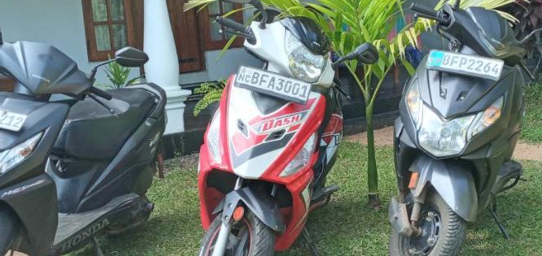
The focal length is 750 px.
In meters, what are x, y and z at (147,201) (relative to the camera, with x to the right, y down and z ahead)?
(-0.67, 0.40, 4.09)

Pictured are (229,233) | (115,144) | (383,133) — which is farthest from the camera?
(383,133)

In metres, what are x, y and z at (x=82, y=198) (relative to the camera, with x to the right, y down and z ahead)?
(-0.92, 0.35, 3.68)

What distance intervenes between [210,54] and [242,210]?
223 inches

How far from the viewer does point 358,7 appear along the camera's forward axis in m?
4.15

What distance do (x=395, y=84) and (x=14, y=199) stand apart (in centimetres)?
566

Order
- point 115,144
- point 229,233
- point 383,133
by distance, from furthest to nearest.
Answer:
point 383,133
point 115,144
point 229,233

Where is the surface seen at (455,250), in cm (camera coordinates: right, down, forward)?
(78, 52, 311)

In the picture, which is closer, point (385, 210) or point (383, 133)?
point (385, 210)

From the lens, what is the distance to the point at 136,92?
4.02 metres

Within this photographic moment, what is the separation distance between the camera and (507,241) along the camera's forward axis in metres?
3.69

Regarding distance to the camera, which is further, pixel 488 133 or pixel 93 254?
pixel 93 254

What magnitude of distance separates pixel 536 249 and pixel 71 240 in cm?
220

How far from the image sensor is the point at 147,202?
13.3ft

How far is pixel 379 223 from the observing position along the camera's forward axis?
162 inches

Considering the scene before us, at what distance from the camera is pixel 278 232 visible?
3061 millimetres

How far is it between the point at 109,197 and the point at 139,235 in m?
0.49

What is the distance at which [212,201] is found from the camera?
11.6ft

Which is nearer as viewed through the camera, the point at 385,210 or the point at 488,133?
the point at 488,133

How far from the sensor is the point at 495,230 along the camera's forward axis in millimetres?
3876

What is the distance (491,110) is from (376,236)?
98 centimetres

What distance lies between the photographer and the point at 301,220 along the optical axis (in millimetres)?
3346

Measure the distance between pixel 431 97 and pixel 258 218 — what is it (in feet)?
3.27
